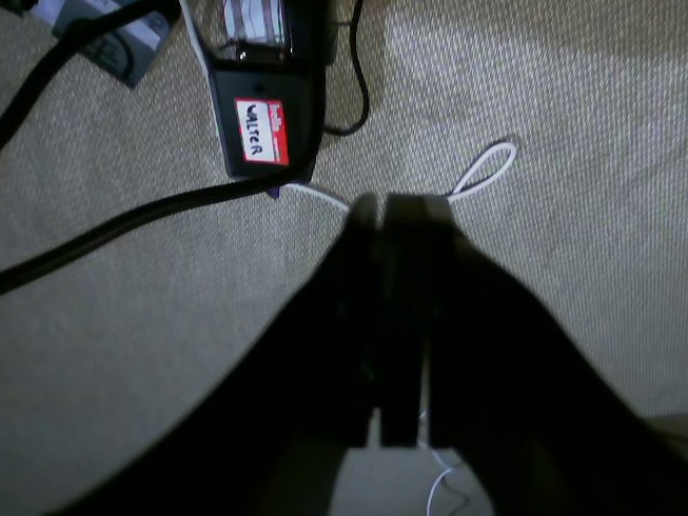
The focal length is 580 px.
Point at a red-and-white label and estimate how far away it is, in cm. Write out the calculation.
Location: (262, 132)
Edges: (260, 99), (263, 163)
Span in the image = √((263 − 260)² + (163 − 99)²) = 64 px
Physical span ≈ 5.9 cm
Distance = focal length × physical span ÷ span in the image = 580 × 5.9 ÷ 64 = 53.5 cm
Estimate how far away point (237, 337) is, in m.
0.767
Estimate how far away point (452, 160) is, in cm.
58.5
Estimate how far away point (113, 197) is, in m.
0.613
